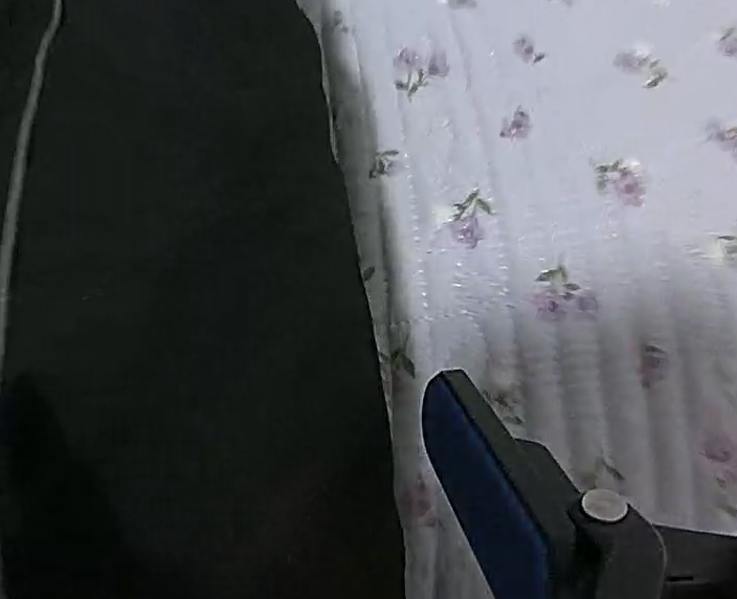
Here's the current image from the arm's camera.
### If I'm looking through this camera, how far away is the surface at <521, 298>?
~0.163 m.

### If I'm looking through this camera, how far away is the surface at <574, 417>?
~0.151 m.

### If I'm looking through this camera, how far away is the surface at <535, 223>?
~0.169 m.

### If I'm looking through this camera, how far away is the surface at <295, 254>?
~0.148 m.

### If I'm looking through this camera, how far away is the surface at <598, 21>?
~0.188 m.

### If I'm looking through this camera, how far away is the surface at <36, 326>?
~0.132 m.

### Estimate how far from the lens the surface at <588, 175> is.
~0.171 m.

